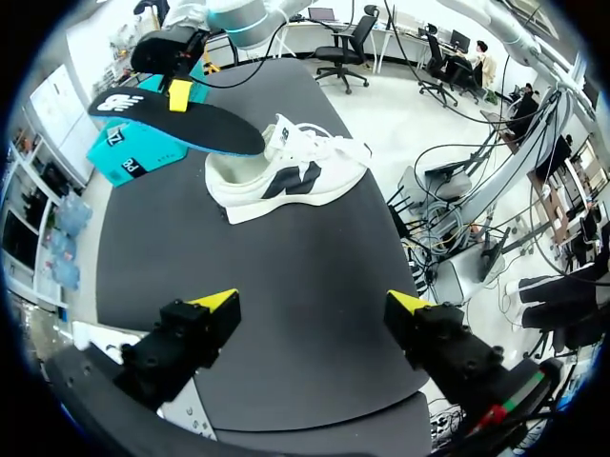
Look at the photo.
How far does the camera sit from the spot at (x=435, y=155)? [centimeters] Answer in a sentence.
The spot at (x=435, y=155) lies at roughly 149.2 cm from the camera.
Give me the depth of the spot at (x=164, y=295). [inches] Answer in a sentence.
Along the camera's viewing axis, the spot at (x=164, y=295) is 10.7 in out.
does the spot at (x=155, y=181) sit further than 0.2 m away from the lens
Yes
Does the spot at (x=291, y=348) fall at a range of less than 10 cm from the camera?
No
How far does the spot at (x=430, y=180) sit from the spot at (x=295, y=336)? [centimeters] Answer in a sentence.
The spot at (x=295, y=336) and the spot at (x=430, y=180) sit about 99.5 cm from each other.
